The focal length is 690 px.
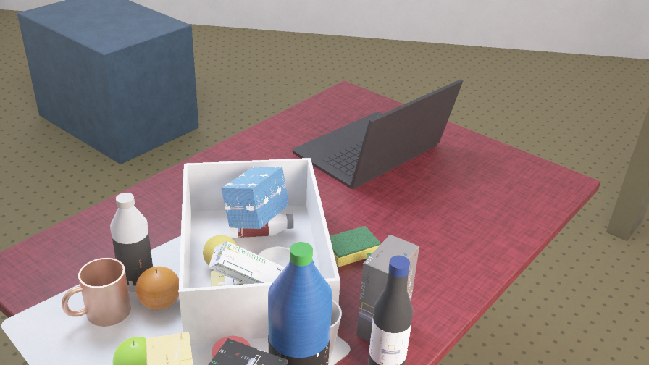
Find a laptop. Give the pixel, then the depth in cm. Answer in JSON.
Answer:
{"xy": [382, 138], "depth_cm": 150.6}

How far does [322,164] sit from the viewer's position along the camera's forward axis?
5.330ft

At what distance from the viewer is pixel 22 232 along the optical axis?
2712 millimetres

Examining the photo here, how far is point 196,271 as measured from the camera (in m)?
1.307

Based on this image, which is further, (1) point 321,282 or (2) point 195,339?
(2) point 195,339

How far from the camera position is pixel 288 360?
94.8cm

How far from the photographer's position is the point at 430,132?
5.452ft

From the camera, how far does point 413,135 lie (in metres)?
1.607

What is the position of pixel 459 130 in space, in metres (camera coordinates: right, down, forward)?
(0.356, -0.136, 1.812)

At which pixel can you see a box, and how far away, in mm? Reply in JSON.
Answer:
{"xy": [255, 197], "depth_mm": 1281}

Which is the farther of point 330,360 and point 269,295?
point 330,360

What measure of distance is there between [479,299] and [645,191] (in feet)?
5.644

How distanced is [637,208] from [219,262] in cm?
213.7

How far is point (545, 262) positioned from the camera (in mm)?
2687

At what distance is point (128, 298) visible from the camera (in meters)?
1.202

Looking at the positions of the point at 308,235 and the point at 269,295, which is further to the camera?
the point at 308,235

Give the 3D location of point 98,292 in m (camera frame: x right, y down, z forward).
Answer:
(-0.375, 0.182, 1.140)

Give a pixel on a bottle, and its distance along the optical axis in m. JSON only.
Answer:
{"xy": [300, 311], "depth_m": 0.899}

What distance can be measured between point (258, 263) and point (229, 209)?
18.4cm

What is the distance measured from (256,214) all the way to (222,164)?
17.5 centimetres
